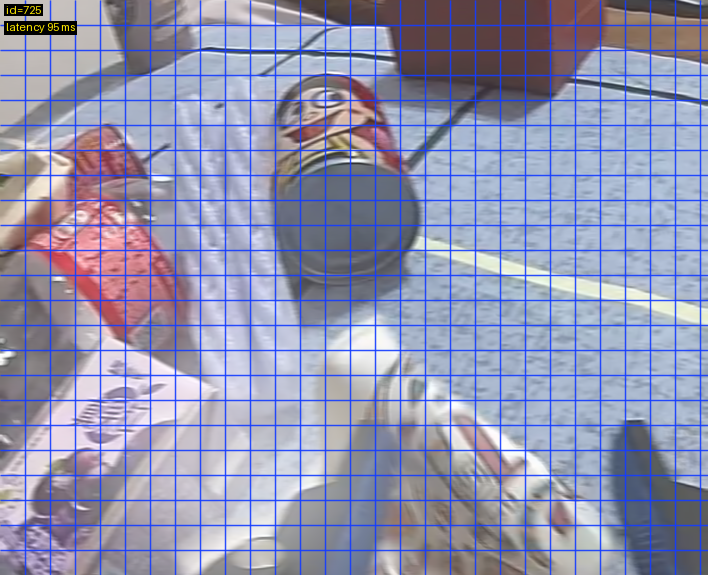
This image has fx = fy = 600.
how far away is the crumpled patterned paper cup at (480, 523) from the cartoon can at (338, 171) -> 12.3 centimeters
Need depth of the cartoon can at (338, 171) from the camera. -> 19.5 centimeters
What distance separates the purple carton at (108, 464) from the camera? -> 13.6 centimeters
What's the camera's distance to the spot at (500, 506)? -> 10.3 centimeters
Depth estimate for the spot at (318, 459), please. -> 16.6 centimeters
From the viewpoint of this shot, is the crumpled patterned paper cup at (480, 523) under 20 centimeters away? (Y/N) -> Y
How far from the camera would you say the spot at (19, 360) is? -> 16.7 centimeters
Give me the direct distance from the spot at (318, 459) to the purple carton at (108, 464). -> 6.0 centimeters
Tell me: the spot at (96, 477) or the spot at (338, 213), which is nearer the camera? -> the spot at (96, 477)
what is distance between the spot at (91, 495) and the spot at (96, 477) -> 0.5 centimeters
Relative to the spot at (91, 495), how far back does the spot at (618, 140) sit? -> 11.9 centimeters
